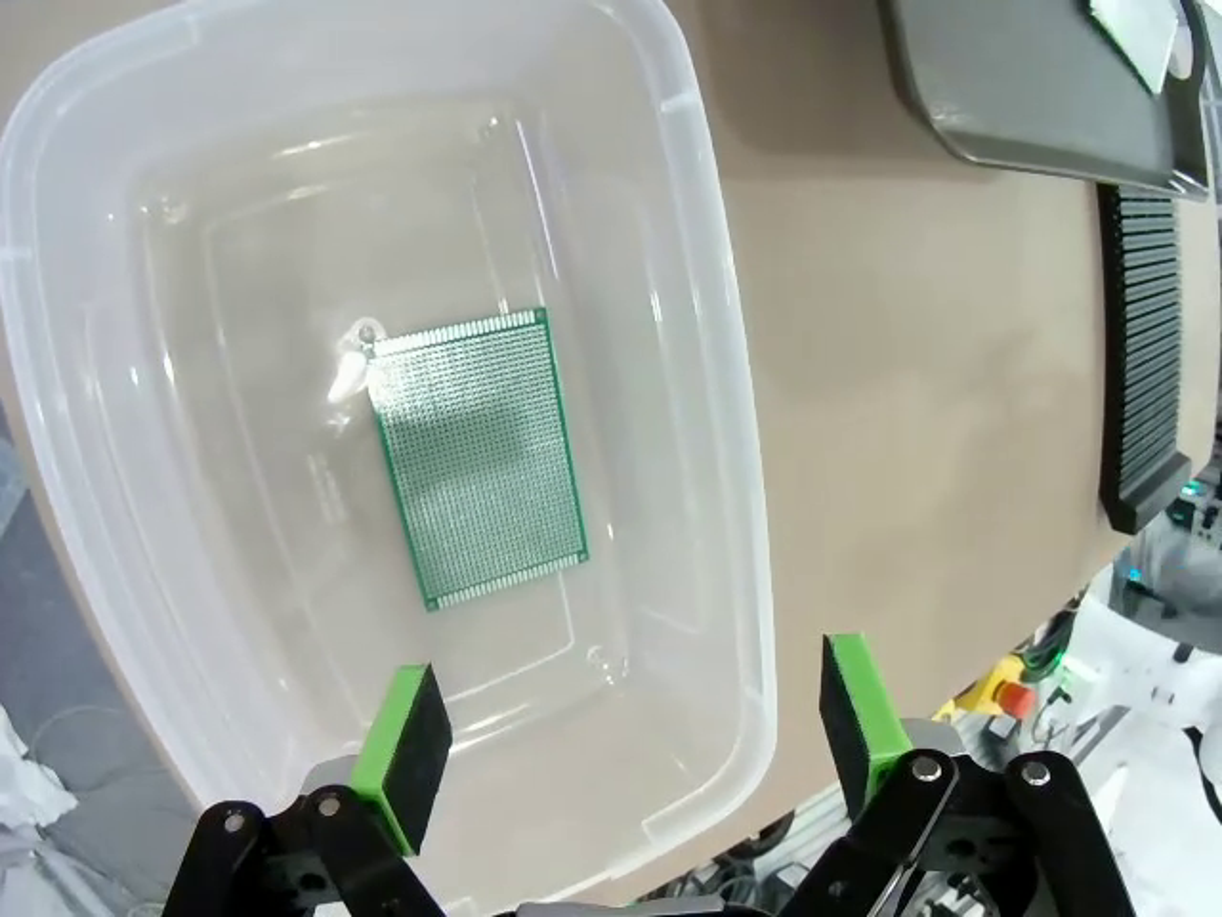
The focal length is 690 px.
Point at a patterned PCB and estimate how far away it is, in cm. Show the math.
Pixel: (476, 457)
Endpoints: (445, 325), (522, 581)
Apparent size = sqrt((522 - 445)^2 + (581 - 325)^2) = 267 px
True size: about 12.1 cm
Distance = focal length * true size / apparent size = 690 * 12.1 / 267 = 31.3 cm
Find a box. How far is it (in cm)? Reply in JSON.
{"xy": [732, 480], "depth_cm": 24.7}
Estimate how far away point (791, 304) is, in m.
0.35
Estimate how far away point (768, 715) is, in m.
0.27
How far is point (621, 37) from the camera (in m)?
0.19
